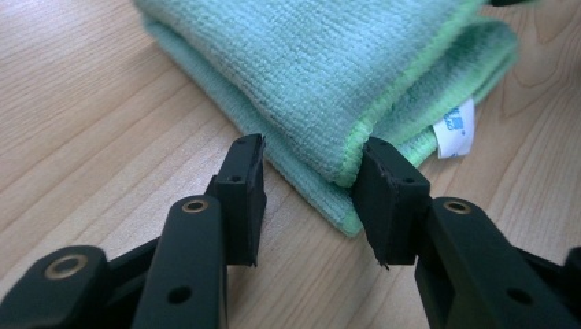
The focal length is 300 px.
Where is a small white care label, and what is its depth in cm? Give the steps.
Pixel: (454, 128)
Endpoints: (453, 108), (453, 156)
Size in the image = 156 - 108 = 48 px
True size: about 1.7 cm
Distance from the camera = focal length * true size / size in the image = 300 * 1.7 / 48 = 10.6 cm
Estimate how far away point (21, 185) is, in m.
0.100
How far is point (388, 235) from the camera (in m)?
0.074
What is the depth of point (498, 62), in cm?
10.9
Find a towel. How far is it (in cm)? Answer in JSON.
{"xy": [325, 73], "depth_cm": 8.7}
